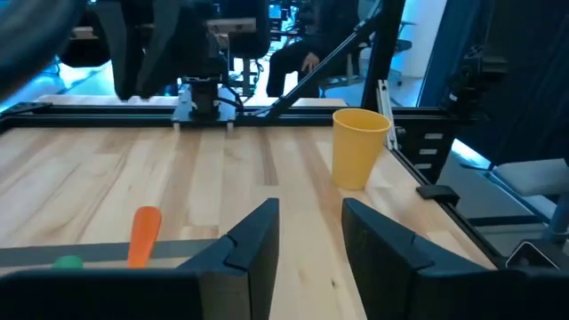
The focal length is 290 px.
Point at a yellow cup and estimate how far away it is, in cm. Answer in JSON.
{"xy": [370, 133], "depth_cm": 37.9}
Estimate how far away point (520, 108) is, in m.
1.925
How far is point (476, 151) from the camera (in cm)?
229.2
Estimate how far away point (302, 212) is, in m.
0.391
